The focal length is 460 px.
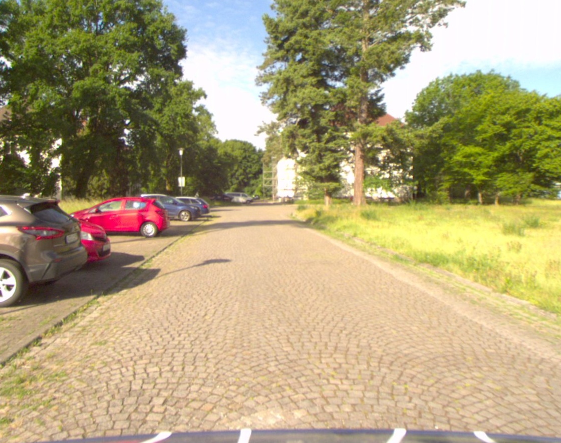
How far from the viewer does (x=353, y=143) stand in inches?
1665

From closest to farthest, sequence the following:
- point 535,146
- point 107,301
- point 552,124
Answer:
point 107,301 < point 552,124 < point 535,146

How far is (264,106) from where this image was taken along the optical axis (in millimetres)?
44090

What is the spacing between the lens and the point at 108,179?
6165 cm

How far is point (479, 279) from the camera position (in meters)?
8.45

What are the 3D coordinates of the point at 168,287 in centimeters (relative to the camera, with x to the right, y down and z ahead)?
(-207, 119, 812)

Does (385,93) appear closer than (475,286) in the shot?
No

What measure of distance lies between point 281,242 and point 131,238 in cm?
591

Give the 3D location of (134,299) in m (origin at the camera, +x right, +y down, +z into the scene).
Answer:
(-2.50, 1.31, 7.56)

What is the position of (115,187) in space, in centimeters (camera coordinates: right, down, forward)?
(-2429, -489, 6425)

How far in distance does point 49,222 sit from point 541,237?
15631mm

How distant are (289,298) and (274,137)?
38.4 m

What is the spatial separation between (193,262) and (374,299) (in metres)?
5.26

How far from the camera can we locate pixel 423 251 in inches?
465

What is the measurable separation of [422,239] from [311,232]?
6351mm

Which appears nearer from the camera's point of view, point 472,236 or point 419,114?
point 472,236

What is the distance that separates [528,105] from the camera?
41025 millimetres

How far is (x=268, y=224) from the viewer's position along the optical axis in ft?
78.8

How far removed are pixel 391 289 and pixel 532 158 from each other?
1662 inches

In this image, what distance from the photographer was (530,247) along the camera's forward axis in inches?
530

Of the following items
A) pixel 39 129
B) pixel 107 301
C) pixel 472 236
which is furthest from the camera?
pixel 39 129

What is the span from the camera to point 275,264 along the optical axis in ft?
35.6
